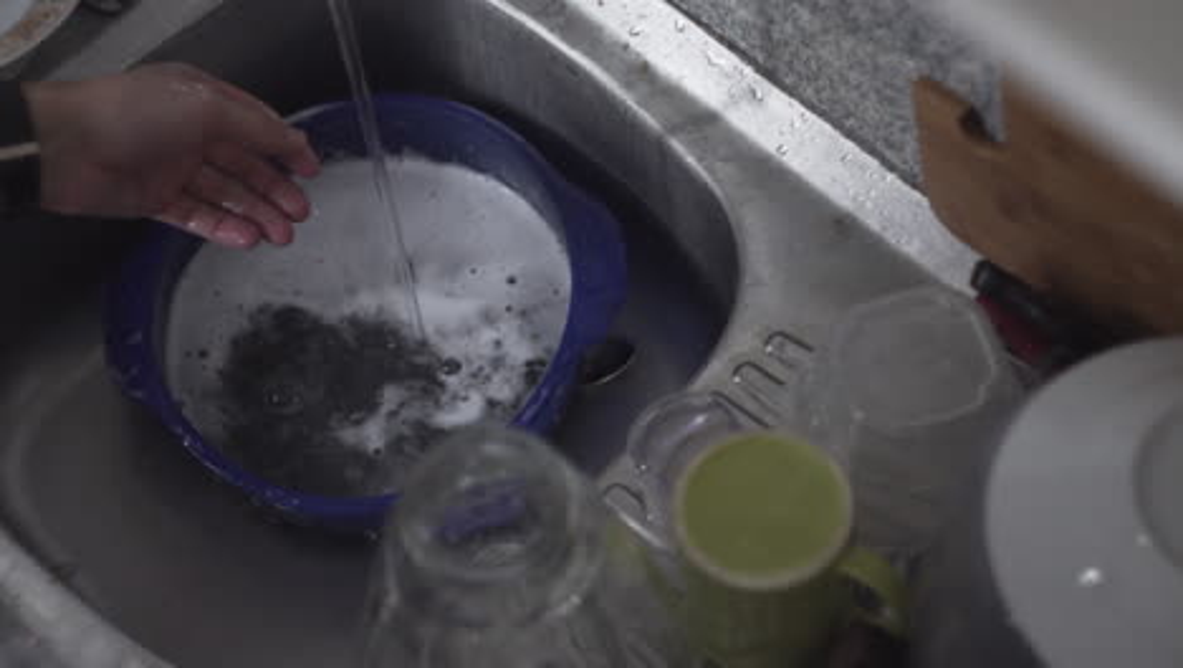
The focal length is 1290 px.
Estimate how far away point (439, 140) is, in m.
0.812
